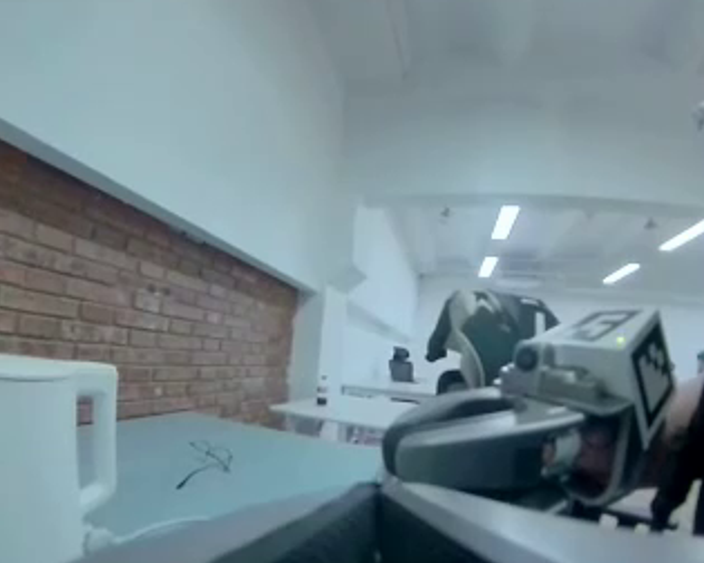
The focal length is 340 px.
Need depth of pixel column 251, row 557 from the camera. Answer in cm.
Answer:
around 5.8 cm
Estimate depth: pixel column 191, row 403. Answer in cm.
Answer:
around 119.6 cm
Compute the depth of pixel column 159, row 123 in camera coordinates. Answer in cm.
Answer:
around 91.4 cm
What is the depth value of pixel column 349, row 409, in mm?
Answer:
around 1578 mm
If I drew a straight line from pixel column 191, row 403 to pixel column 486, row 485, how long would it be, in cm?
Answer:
around 132.1 cm
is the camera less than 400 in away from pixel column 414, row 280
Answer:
yes
